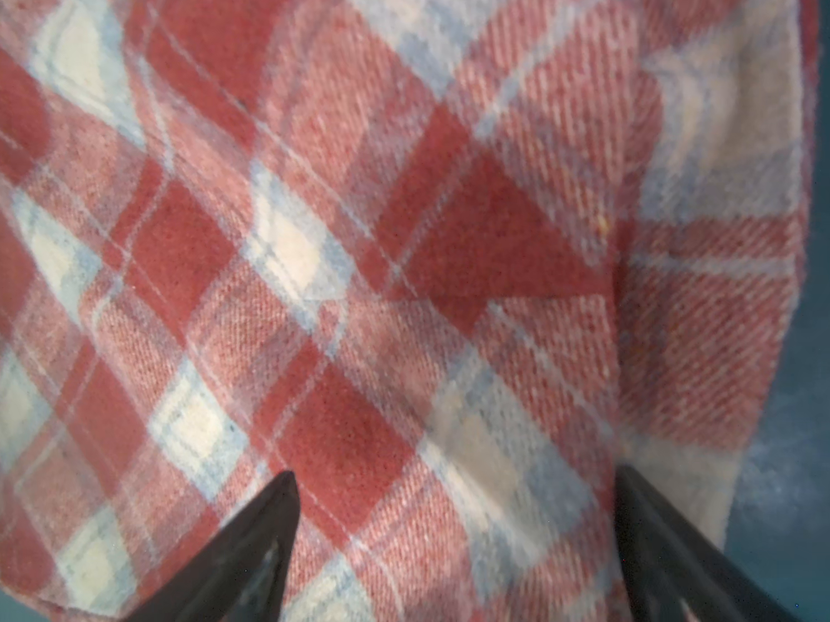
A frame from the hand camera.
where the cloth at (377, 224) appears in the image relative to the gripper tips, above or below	above
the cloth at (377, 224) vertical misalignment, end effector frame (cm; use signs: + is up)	5.5
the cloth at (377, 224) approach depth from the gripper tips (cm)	3.4
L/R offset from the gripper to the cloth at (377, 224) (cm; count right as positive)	-1.8
